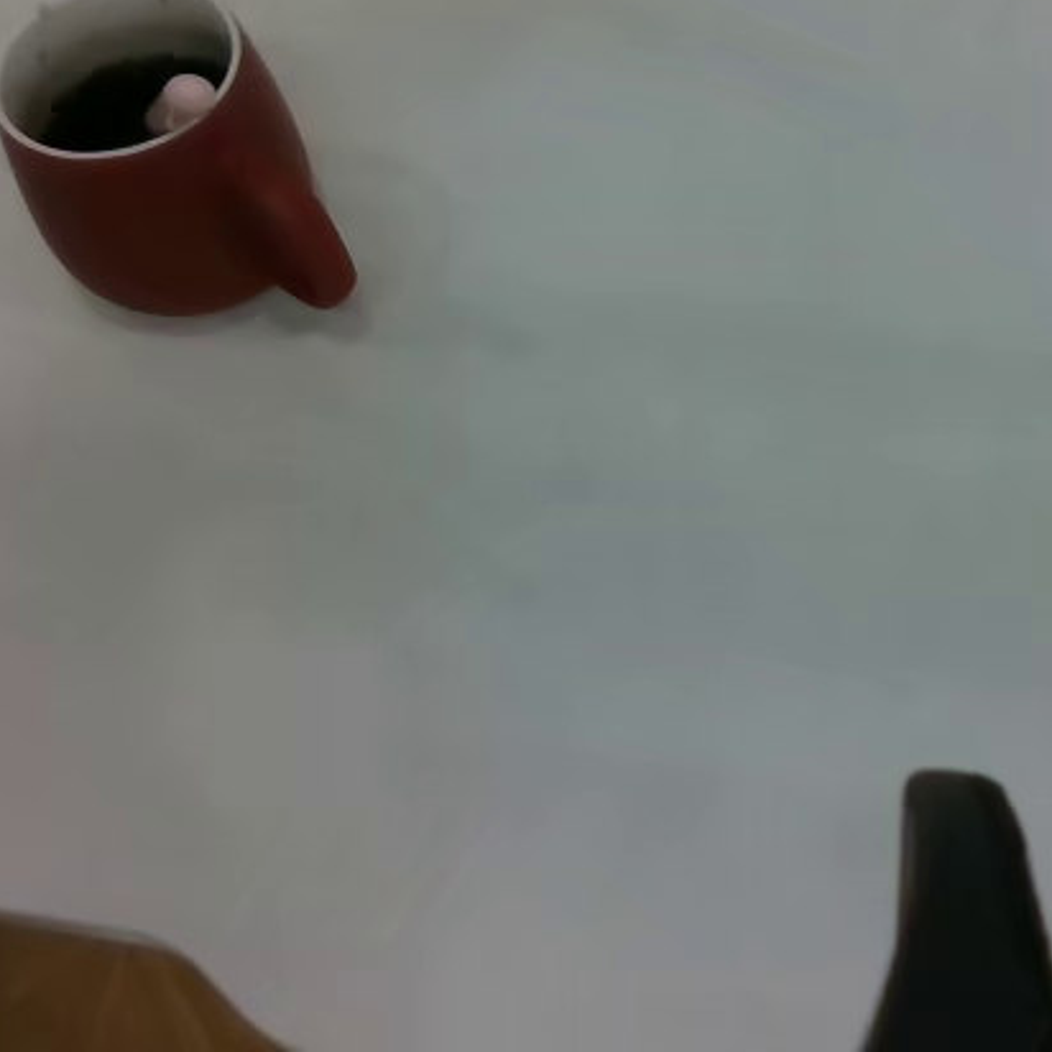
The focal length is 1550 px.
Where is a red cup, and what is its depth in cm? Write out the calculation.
Pixel: (157, 187)
Edge pixels: (33, 221), (289, 112)
Size in pixels = √((289 - 33)² + (221 - 112)²) = 278 px
Actual size ≈ 9.7 cm
Depth = focal length · actual size / size in pixels = 1550 · 9.7 / 278 = 54.1 cm
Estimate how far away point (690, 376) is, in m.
0.561
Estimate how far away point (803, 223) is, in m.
0.595
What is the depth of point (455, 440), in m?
0.549
